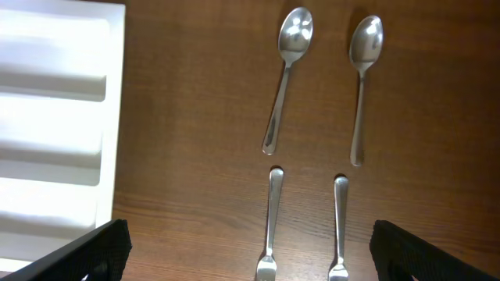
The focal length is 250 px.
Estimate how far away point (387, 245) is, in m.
0.084
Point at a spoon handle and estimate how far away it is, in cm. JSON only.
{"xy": [271, 133], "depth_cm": 34.9}
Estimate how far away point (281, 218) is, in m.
0.354
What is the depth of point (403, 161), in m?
0.349
